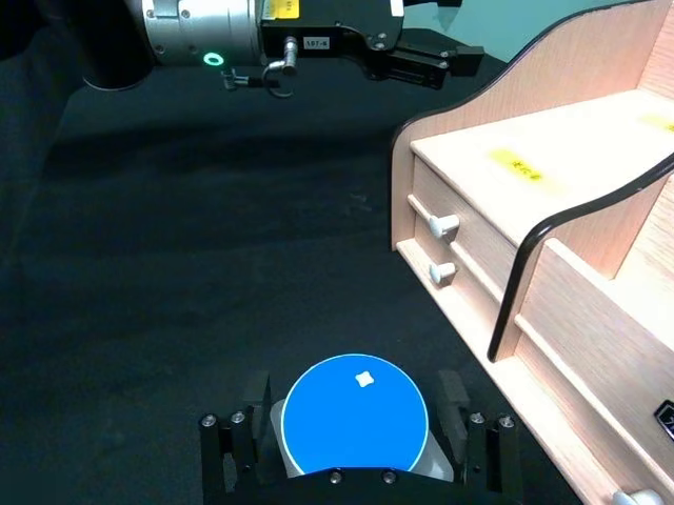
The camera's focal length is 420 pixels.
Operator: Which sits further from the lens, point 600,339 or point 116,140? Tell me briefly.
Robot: Point 116,140 is more distant.
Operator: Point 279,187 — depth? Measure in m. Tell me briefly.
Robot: It's 0.374 metres away.
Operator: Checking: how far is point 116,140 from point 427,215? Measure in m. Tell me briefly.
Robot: Roughly 0.394 metres in a straight line.
